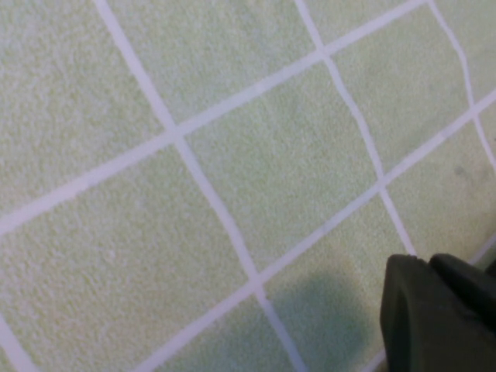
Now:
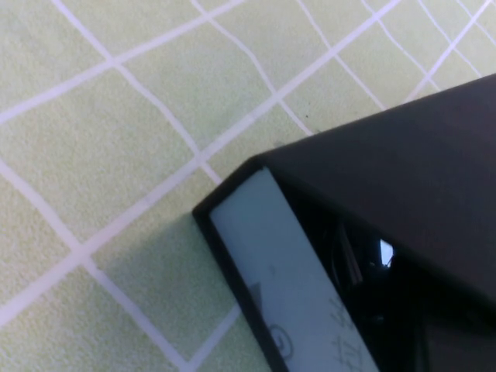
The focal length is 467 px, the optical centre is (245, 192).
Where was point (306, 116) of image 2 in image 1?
[494, 139]
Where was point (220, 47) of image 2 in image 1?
[433, 41]
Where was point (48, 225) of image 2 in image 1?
[233, 250]
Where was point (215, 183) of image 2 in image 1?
[388, 214]
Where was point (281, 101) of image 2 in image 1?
[476, 117]
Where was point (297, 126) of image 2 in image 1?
[484, 151]
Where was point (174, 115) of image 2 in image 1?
[369, 128]
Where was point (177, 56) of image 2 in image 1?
[388, 49]
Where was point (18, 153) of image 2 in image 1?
[218, 163]
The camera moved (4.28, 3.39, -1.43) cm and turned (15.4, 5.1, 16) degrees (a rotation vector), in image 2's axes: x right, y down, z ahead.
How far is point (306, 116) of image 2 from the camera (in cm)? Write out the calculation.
In image 1: (494, 139)
Lens distortion: small
Without the rotation = (494, 139) rotated by (-15.4, -5.1, -16) degrees = (435, 205)
Shift in x = 435 - 306 = 129 px
Pixels from centre = 435 - 245 = 190 px
Depth = (focal length * move right - pixels from centre * move ahead) / shift = (467 * 4.28 - 190 * (-1.43)) / 129 = (1998.76 - (-271.7)) / 129 = 2270.46 / 129 = 17.6 cm
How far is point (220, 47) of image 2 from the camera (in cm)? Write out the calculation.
In image 1: (433, 41)
Lens distortion: small
Without the rotation = (433, 41) rotated by (-15.4, -5.1, -16) degrees = (349, 136)
Shift in x = 349 - 220 = 129 px
Pixels from centre = 349 - 245 = 104 px
Depth = (focal length * move right - pixels from centre * move ahead) / shift = (467 * 4.28 - 104 * (-1.43)) / 129 = (1998.76 - (-148.72)) / 129 = 2147.48 / 129 = 16.6 cm
